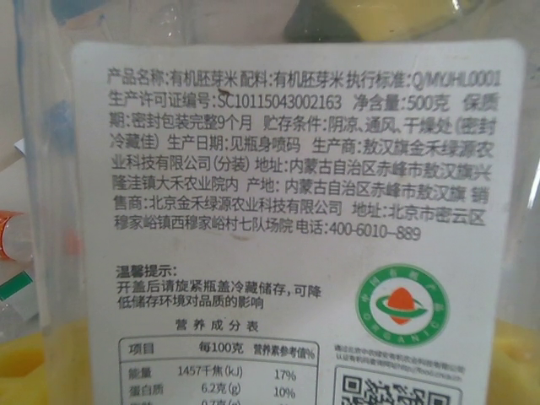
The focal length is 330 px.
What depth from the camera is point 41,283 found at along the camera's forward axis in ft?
1.082

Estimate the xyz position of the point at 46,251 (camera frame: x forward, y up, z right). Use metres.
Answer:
(0.342, -0.051, -0.233)

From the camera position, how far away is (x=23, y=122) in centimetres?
46.3

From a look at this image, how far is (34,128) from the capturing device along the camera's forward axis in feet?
1.492

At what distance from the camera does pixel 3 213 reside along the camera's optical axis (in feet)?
1.115

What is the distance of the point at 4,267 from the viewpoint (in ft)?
1.168

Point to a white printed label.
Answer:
(278, 211)

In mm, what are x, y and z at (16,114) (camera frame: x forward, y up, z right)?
(453, 121, -351)

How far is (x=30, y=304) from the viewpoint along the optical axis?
32.7cm

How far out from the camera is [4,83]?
428 mm

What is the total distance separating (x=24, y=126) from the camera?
464 millimetres
